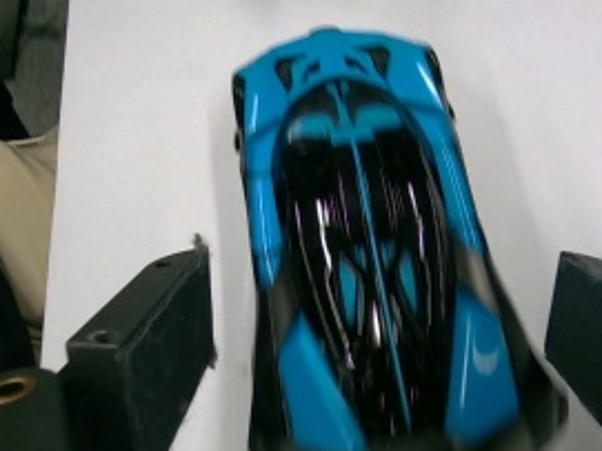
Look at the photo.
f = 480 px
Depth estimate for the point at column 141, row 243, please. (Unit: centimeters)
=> 16.1
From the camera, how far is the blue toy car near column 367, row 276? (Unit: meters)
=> 0.115
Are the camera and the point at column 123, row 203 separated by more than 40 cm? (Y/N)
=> N
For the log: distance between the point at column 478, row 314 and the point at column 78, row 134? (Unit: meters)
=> 0.153
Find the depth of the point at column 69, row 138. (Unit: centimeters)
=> 18.3
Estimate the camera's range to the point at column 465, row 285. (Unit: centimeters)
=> 11.2
